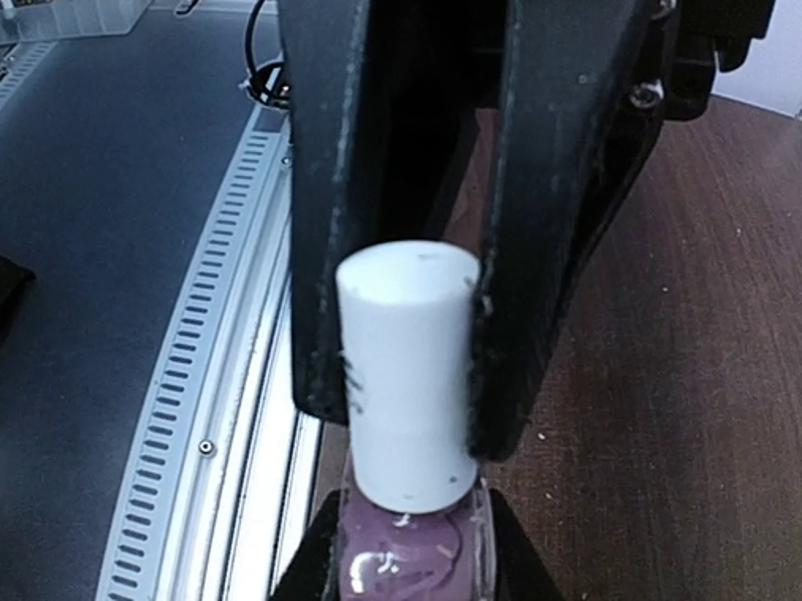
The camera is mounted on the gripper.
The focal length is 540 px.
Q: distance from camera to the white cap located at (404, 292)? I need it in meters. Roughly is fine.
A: ~0.05 m
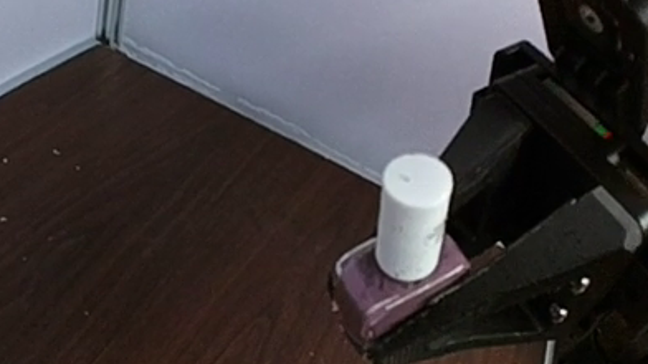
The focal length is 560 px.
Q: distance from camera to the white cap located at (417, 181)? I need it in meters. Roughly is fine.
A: ~0.12 m
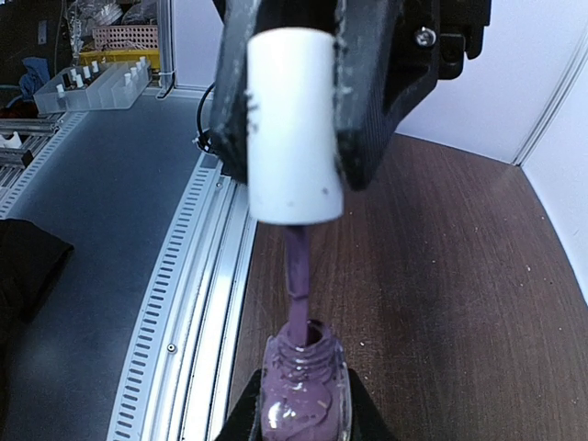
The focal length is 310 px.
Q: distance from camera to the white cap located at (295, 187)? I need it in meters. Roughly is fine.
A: ~0.05 m
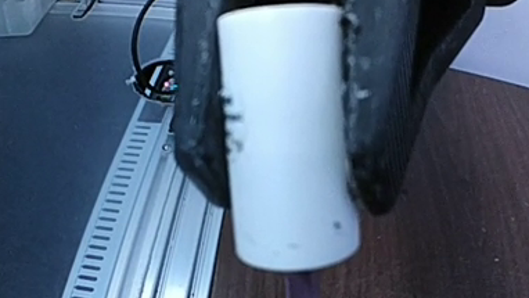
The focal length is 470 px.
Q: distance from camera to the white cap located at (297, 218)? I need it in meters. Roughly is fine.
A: ~0.05 m
